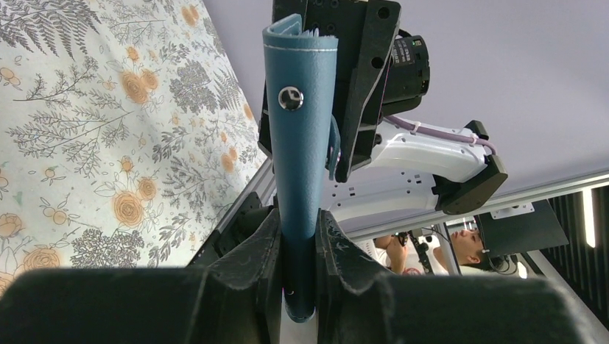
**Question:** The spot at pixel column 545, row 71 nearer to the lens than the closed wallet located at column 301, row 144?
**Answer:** no

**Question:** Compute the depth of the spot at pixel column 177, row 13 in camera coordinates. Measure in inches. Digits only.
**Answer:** 23.3

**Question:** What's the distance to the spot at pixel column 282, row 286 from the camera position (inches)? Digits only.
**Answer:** 4.6

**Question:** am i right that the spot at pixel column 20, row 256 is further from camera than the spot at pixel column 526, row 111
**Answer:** no

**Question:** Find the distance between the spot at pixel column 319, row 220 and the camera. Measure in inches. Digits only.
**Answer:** 4.8

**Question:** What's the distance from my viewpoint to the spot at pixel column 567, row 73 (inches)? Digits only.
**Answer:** 26.8

